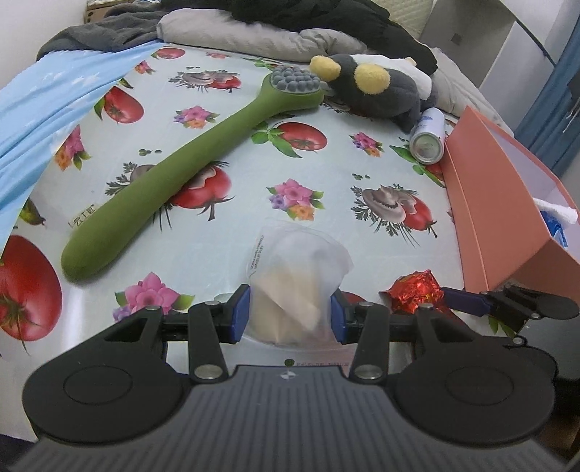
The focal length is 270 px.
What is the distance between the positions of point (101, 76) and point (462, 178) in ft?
2.073

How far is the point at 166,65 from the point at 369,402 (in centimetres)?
55.5

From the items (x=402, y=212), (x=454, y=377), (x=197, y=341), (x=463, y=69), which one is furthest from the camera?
(x=463, y=69)

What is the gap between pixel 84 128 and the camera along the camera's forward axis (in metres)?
0.210

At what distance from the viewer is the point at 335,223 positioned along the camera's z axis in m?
0.271

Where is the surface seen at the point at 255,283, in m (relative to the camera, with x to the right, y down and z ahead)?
(-0.018, 0.029, 0.141)

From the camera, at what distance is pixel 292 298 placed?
136mm

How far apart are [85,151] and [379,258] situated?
0.317m

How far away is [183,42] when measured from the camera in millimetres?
505

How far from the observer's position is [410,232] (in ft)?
0.964

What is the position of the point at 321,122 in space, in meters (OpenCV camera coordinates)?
(0.050, -0.166, 0.400)

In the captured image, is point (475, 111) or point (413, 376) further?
point (475, 111)

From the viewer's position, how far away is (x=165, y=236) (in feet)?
0.686

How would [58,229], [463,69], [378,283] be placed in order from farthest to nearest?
[463,69]
[378,283]
[58,229]

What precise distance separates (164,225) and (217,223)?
47 millimetres

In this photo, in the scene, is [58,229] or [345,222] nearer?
[58,229]

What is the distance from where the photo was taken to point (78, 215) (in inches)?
6.74

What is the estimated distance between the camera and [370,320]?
0.287 ft

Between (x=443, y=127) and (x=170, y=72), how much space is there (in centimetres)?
51.9

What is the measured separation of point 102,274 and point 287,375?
0.183 metres

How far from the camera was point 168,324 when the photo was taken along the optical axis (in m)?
0.085

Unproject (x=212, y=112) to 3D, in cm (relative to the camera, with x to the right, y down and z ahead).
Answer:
(-10.8, -16.4, 34.6)

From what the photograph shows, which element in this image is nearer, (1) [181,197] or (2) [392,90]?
(1) [181,197]
